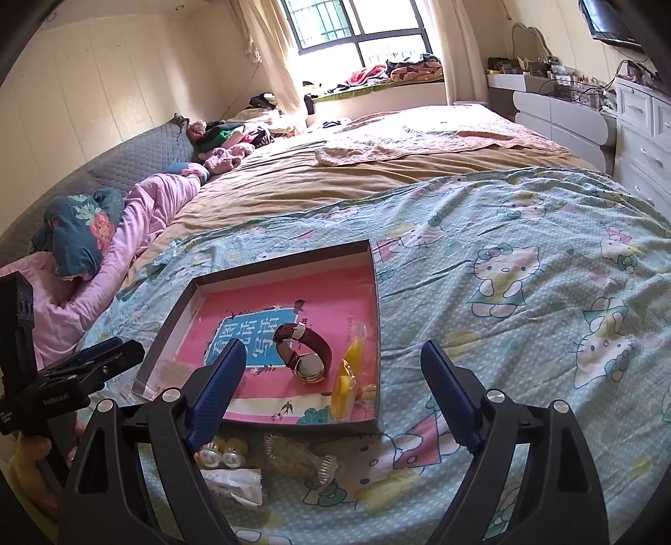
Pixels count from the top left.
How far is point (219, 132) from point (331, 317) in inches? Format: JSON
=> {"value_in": 84.1}
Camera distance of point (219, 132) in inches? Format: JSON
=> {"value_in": 69.0}
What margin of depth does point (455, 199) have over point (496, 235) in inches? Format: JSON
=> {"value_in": 3.6}
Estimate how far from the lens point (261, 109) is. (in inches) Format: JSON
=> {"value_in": 82.3}
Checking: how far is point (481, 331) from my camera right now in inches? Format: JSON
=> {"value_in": 8.5}
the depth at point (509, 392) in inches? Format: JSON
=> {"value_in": 6.4}
